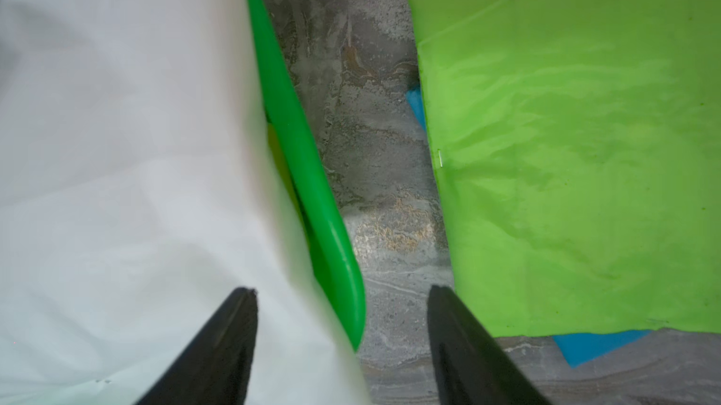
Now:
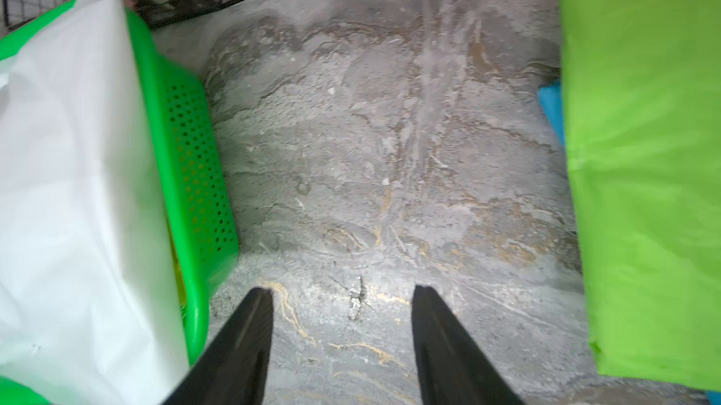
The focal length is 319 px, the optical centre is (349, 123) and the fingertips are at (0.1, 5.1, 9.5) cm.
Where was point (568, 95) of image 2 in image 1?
[427, 100]
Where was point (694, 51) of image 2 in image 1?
[525, 57]
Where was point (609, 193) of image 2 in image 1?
[463, 188]
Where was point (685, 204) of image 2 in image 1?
[519, 193]
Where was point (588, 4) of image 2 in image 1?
[435, 14]
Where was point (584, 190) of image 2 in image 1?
[445, 186]
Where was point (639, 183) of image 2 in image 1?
[485, 177]
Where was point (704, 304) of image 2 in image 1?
[535, 271]
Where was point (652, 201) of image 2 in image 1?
[495, 193]
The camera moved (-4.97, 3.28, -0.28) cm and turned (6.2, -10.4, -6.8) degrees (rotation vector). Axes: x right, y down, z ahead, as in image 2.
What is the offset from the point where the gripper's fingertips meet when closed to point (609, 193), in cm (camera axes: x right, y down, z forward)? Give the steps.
In image 1: (463, 188)
Lens distortion: small
Corrected for the turn = (463, 188) rotated by (-6.2, 10.4, 6.8) degrees = (527, 251)
Parallax in x = 527 - 609 = -82 px
Pixels from centre = 527 - 349 = 178 px
Depth = (focal length * move right - pixels from centre * move ahead) / parallax = (319 * (-4.97) - 178 * (-0.28)) / (-82) = (-1585.43 - (-49.84)) / (-82) = -1535.59 / (-82) = 18.7 cm
Right of the camera: about 15.3 cm
Down from the camera: about 3.9 cm
From the fingertips = (right, down, depth) - fingertips = (15.3, 3.9, 18.7) - (0.1, 5.1, 9.5) = (15.2, -1.2, 9.2) cm
Would closing now pinch that exact spot? no
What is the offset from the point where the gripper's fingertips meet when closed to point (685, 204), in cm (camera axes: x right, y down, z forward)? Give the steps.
In image 1: (519, 193)
Lens distortion: small
Corrected for the turn = (519, 193) rotated by (-6.2, 10.4, 6.8) degrees = (597, 269)
Parallax in x = 597 - 685 = -88 px
Pixels from centre = 597 - 349 = 248 px
Depth = (focal length * move right - pixels from centre * move ahead) / parallax = (319 * (-4.97) - 248 * (-0.28)) / (-88) = (-1585.43 - (-69.44)) / (-88) = -1515.99 / (-88) = 17.2 cm
Right of the camera: about 18.2 cm
Down from the camera: about 4.1 cm
From the fingertips = (right, down, depth) - fingertips = (18.2, 4.1, 17.2) - (0.1, 5.1, 9.5) = (18.1, -1.0, 7.7) cm
Would closing now pinch that exact spot? no
